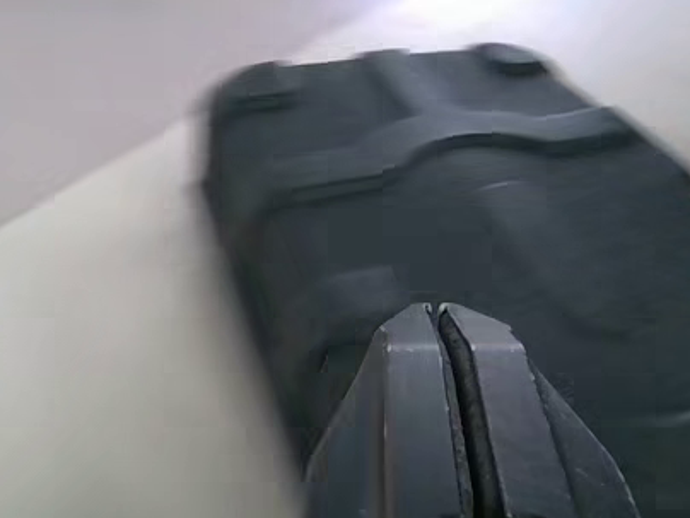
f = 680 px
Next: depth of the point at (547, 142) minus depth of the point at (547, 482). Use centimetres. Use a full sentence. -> Along the optical axis, the point at (547, 142) is offset behind the point at (547, 482) by 16.2 centimeters.
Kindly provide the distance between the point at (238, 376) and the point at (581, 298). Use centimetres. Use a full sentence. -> As the crow flies, the point at (238, 376) to the point at (581, 298) is 9.6 centimeters.
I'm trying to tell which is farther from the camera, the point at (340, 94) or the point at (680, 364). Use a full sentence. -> Between the point at (340, 94) and the point at (680, 364), the more distant from the lens is the point at (340, 94).
